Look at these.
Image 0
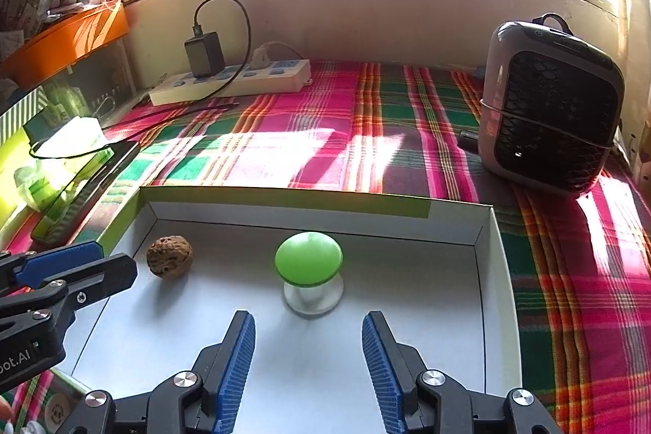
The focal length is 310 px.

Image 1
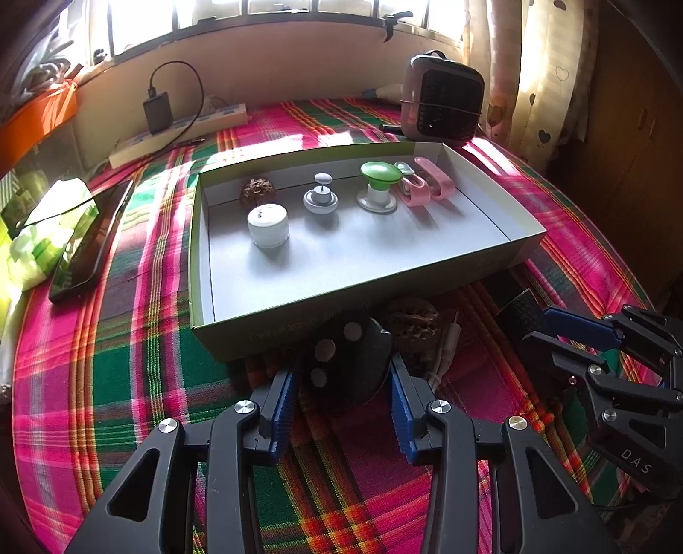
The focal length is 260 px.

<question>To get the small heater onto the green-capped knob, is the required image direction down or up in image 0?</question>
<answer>down</answer>
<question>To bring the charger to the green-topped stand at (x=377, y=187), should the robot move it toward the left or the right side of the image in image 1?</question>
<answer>right</answer>
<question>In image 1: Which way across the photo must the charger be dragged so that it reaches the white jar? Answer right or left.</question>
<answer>right</answer>
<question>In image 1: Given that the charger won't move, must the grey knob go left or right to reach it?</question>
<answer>left</answer>
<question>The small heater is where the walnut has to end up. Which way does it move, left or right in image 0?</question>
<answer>right</answer>
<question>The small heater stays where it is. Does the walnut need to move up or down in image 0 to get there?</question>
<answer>up</answer>
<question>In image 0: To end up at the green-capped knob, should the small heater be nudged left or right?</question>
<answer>left</answer>
